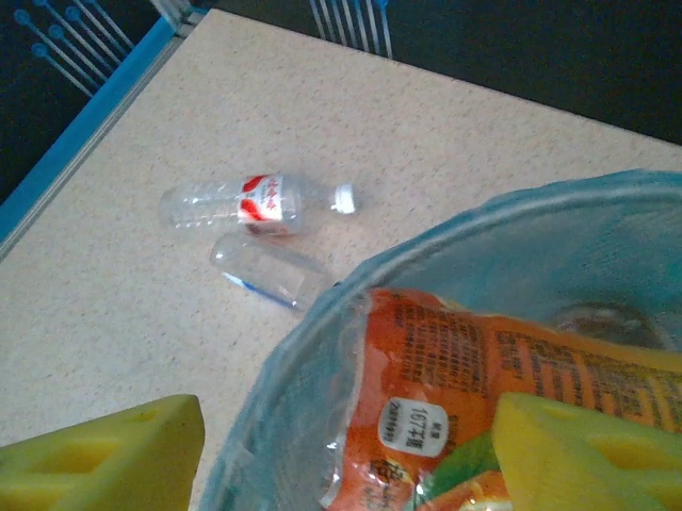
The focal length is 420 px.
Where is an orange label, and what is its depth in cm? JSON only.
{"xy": [439, 366], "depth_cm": 11.8}
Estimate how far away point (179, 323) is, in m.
0.48
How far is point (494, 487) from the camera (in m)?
0.11
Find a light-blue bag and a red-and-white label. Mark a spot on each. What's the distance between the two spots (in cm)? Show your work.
Light-blue bag: pixel (540, 250), depth ≈ 15.2 cm
Red-and-white label: pixel (261, 215), depth ≈ 43.7 cm
Offset across the image ≈ 16.3 cm
Depth offset = 43.7 − 15.2 = 28.5 cm
Distance = √(offset across the image² + depth offset²) = √(16.3² + 28.5²) = 32.8 cm
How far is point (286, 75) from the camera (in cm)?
58.1
